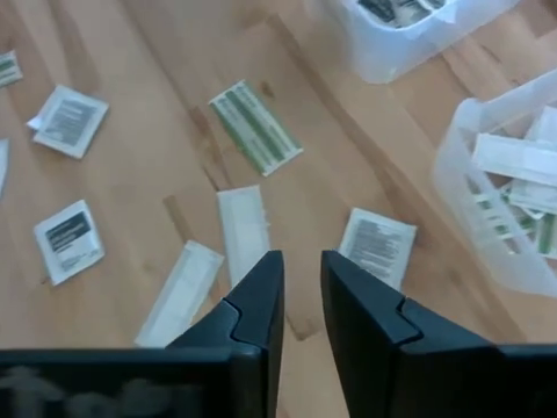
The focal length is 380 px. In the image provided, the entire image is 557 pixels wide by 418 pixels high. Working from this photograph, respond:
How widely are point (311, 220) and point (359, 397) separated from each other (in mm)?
226

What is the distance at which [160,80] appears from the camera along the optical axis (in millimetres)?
347

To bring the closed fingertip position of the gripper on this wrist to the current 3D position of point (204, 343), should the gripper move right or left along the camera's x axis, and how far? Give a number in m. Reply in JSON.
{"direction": "left", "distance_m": 0.021}

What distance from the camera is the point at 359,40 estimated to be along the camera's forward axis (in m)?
0.29

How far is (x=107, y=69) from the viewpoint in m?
0.35

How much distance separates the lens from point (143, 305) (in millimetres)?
297

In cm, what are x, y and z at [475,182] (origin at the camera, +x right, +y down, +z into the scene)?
(12.3, -1.6, 23.5)

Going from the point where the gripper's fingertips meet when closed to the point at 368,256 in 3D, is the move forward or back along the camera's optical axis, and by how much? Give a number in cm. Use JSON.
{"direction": "forward", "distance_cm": 18.2}

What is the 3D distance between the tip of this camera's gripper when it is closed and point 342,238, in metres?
0.19

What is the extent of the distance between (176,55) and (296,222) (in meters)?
0.20

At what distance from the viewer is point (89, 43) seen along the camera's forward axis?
364 mm

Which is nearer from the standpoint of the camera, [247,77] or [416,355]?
[416,355]

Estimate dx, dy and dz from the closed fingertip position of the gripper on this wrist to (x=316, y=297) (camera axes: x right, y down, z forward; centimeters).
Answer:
(1.9, 5.0, 17.9)

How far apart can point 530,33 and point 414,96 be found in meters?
0.12

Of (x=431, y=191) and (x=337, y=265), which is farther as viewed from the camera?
(x=431, y=191)

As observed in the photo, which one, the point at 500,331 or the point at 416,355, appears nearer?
the point at 416,355

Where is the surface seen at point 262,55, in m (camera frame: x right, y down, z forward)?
(-0.014, -0.142, 0.345)

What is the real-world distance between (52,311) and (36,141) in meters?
0.15

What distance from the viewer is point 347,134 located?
12.60 inches

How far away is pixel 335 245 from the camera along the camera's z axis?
0.975ft

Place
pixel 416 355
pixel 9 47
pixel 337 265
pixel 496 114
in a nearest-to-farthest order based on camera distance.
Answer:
pixel 416 355 → pixel 337 265 → pixel 496 114 → pixel 9 47

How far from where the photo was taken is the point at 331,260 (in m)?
0.10

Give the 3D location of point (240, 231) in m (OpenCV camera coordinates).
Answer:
(-0.031, 0.018, 0.305)

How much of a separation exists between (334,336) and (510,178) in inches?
10.57

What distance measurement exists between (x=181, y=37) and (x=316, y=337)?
0.972 ft

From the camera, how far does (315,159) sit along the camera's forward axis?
316 millimetres

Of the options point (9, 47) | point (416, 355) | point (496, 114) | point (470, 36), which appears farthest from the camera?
point (9, 47)
